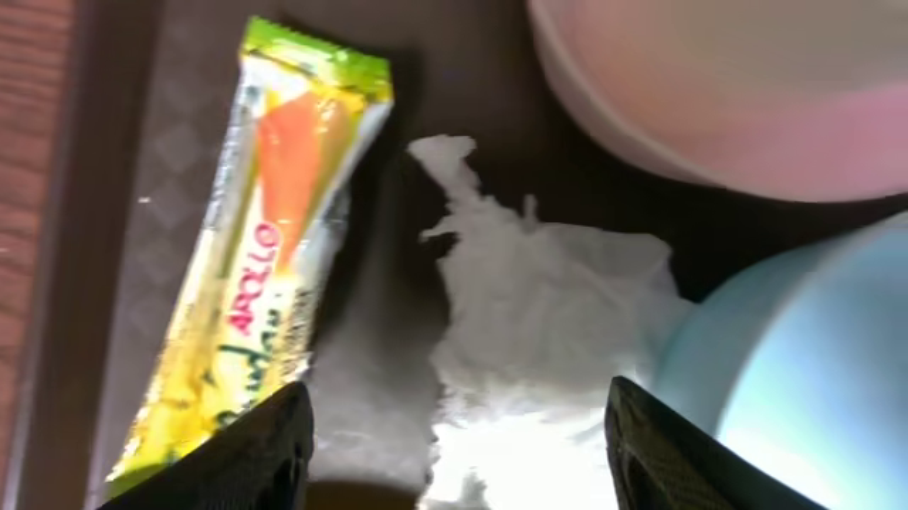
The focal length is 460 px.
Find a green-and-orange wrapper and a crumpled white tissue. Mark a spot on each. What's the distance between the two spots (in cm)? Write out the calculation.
Green-and-orange wrapper: pixel (263, 242), depth ~ 12.6 cm
Crumpled white tissue: pixel (546, 326), depth ~ 13.6 cm
Gap in the image plane ~ 8.4 cm
Depth gap = 13.6 - 12.6 = 1.0 cm
Total distance = sqrt(gap in the image plane**2 + depth gap**2) = sqrt(8.4**2 + 1.0**2) = 8.5 cm
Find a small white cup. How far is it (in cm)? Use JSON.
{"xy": [724, 85], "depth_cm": 13.5}
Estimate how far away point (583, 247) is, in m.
0.14
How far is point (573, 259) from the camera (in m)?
0.14
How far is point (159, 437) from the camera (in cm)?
12.0
